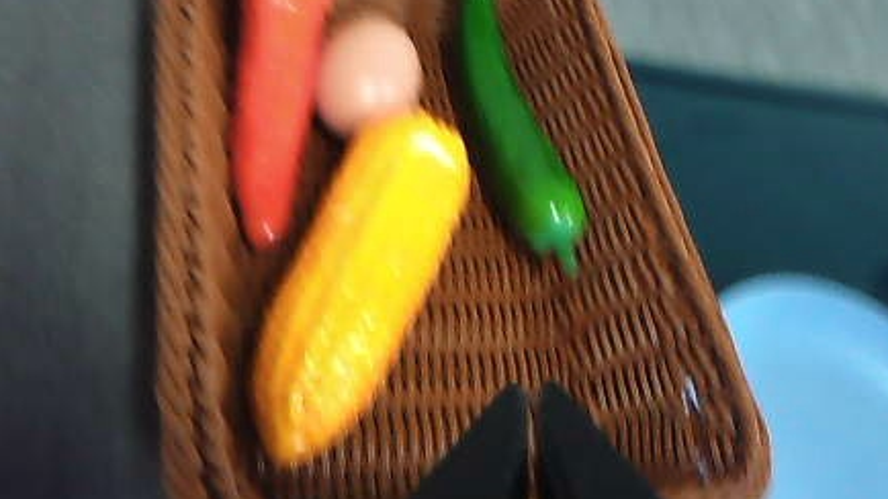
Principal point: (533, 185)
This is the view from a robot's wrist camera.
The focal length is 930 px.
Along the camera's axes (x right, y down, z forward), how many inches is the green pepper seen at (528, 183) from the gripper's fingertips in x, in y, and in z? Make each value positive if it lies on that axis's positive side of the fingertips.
[-0.1, -1.2, 10.1]
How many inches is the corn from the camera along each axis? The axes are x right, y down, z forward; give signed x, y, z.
[-2.3, 1.4, 11.5]
